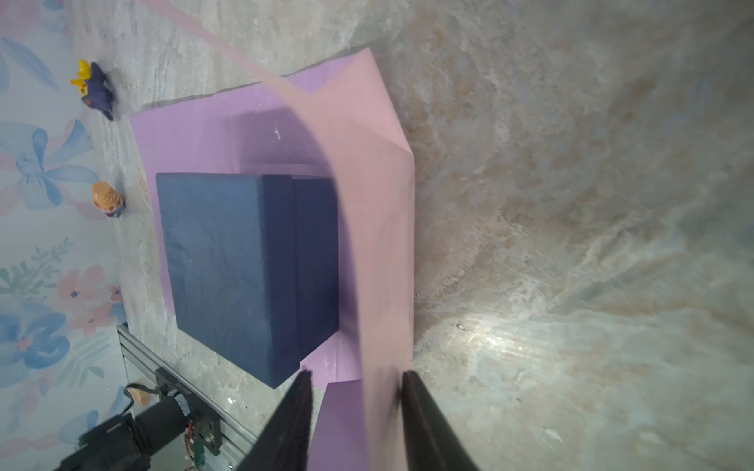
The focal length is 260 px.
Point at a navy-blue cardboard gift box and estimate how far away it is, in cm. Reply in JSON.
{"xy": [245, 265], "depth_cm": 17.3}
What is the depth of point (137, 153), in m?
0.409
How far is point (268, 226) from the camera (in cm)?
16.2
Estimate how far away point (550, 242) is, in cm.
14.5
